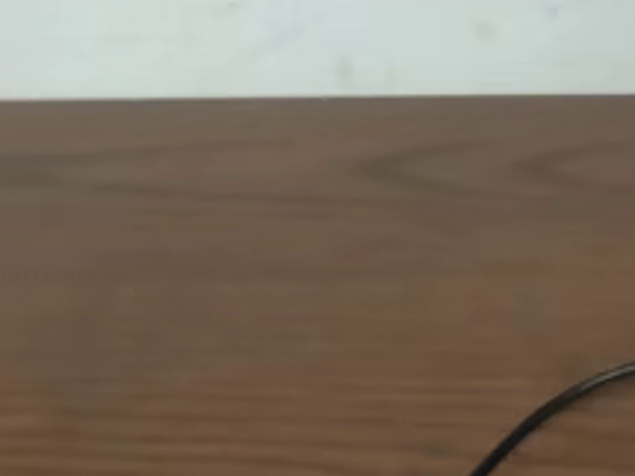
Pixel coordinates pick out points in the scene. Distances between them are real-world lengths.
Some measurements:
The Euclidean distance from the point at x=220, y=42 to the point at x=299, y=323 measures 10.1 in.
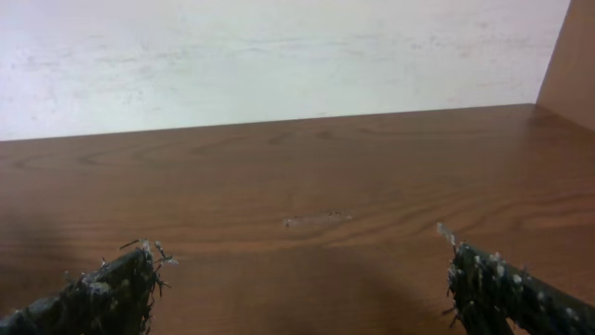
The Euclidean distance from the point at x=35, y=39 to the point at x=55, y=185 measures 10.5 in.
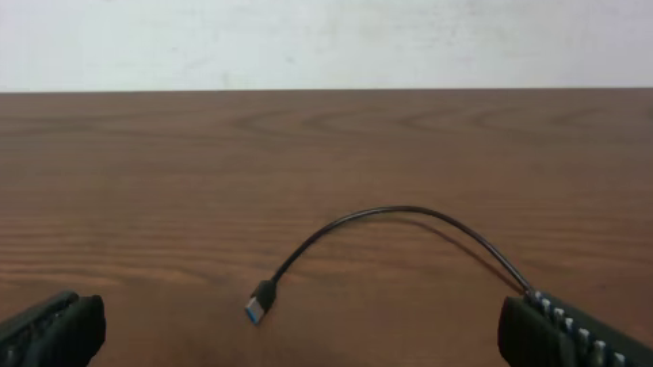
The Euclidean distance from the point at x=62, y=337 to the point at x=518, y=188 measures 16.6 in.
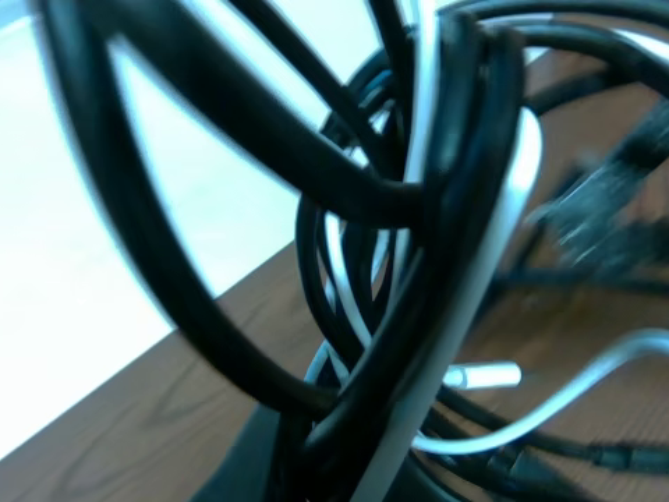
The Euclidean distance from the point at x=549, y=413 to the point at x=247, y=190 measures 15.8 in.
